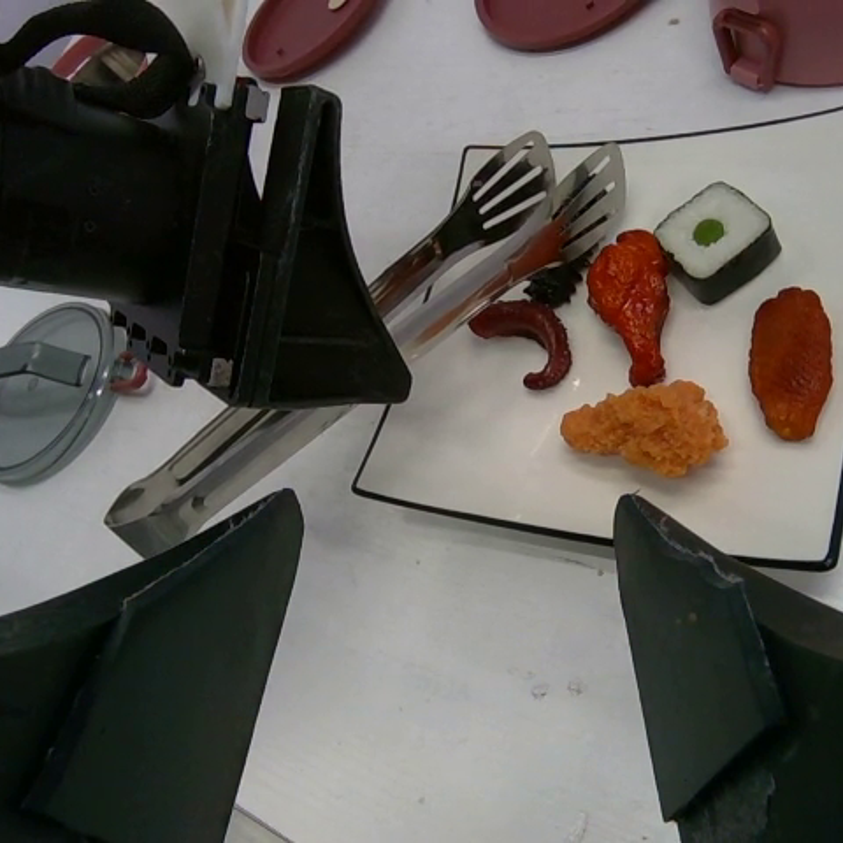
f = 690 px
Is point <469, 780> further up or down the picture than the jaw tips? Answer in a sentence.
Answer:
Point <469, 780> is further down in the picture.
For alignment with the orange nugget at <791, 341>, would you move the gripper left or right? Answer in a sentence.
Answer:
It's right for the orange nugget at <791, 341>.
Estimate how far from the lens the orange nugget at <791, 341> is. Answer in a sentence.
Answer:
That's 275 mm.
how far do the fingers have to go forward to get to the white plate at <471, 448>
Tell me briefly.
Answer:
Estimated 123 mm.
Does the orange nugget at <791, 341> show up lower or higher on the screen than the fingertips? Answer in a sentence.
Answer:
In the picture, the orange nugget at <791, 341> appears higher than the fingertips.
